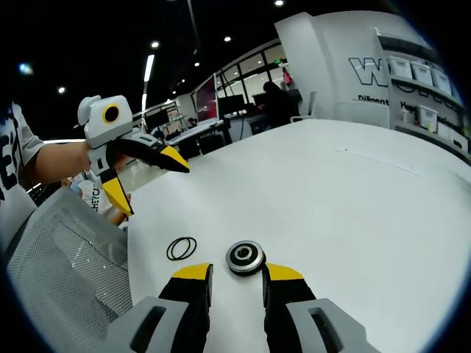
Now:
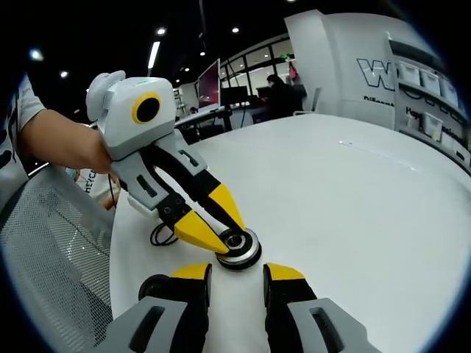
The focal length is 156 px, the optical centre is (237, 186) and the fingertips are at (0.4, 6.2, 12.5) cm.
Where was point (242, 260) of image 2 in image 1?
[249, 268]
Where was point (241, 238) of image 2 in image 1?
[248, 250]
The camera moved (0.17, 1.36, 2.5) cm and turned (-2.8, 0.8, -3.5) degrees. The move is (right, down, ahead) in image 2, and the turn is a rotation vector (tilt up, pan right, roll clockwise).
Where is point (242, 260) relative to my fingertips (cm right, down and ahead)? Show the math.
Same point in image 1: (249, 268)
Lens distortion: small
Corrected for the turn = (249, 268) rotated by (2.8, -0.8, 3.5) degrees = (242, 259)
Disparity in y = 259 − 260 = -1 px, too small to triangulate
Estimated depth ≈ 11.9 cm
Right of the camera ≈ 0.5 cm
Down from the camera ≈ 6.1 cm
From the fingertips = (right, down, depth) − fingertips = (0.5, 6.1, 11.9) − (0.4, 6.2, 12.5) = (0.1, -0.1, -0.6) cm
Would closing now pinch that exact spot? yes
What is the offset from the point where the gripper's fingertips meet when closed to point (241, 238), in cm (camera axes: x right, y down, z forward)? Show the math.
Same point in image 1: (248, 250)
Lens distortion: small
Corrected for the turn = (248, 250) rotated by (2.8, -0.8, 3.5) degrees = (242, 242)
Disparity in y = 242 − 238 = 4 px, too small to triangulate
Estimated depth ≈ 13.4 cm
Right of the camera = (x − centre x) × depth ÷ focal length = (241 − 237) × 13.4 ÷ 156 = 0.3 cm
Down from the camera = (y − centre y) × depth ÷ focal length = (238 − 186) × 13.4 ÷ 156 = 4.5 cm
From the fingertips = (right, down, depth) − fingertips = (0.3, 4.5, 13.4) − (0.4, 6.2, 12.5) = (-0.1, -1.7, 0.9) cm
Would closing now pinch that exact spot? maybe
